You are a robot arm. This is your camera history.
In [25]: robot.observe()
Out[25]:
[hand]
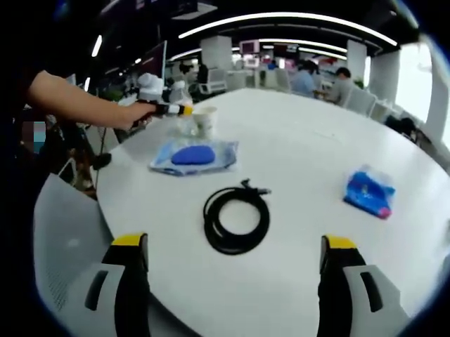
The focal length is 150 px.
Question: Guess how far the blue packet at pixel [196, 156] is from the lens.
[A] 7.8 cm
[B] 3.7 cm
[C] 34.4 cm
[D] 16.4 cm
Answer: [C] 34.4 cm

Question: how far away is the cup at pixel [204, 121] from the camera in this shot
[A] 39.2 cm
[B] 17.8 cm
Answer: [A] 39.2 cm

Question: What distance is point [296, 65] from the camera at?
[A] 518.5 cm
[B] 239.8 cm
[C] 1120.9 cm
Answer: [B] 239.8 cm

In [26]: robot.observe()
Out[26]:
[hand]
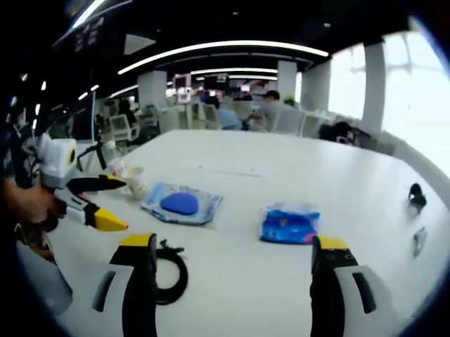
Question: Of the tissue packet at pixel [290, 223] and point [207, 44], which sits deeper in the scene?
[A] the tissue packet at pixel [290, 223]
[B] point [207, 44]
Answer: [B] point [207, 44]

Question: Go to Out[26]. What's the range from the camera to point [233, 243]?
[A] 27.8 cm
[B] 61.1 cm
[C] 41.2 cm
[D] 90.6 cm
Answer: [A] 27.8 cm

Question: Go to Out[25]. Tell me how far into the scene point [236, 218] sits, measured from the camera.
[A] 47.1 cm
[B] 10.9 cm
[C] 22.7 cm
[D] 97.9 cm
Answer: [C] 22.7 cm

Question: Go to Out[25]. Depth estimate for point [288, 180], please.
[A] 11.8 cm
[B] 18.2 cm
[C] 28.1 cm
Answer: [C] 28.1 cm

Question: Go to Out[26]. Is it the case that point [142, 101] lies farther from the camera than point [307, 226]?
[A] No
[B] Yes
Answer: [B] Yes

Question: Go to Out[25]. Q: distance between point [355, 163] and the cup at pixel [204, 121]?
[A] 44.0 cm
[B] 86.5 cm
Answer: [A] 44.0 cm

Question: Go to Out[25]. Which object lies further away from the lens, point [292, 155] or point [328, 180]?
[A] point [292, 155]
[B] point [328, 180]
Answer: [A] point [292, 155]

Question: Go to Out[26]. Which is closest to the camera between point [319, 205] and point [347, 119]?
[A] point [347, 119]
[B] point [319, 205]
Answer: [B] point [319, 205]

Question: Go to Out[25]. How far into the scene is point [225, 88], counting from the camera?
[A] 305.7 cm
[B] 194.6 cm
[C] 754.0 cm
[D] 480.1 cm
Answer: [A] 305.7 cm

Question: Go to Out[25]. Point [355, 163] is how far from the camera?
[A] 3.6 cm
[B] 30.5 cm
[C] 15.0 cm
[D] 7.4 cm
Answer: [B] 30.5 cm

